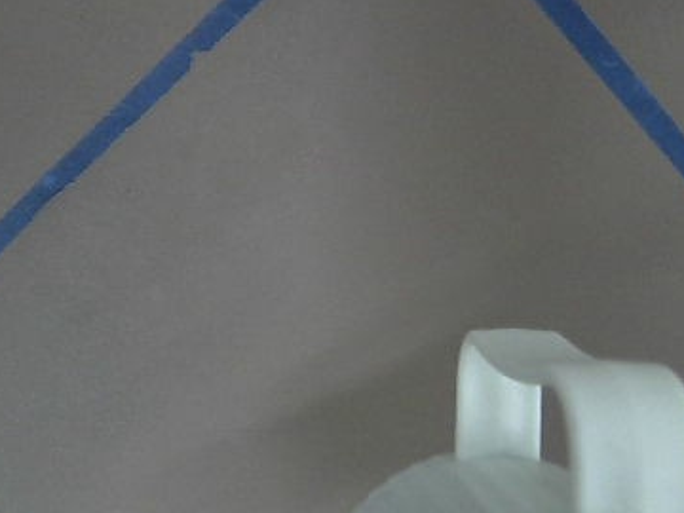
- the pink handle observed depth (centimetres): No pink handle in this image
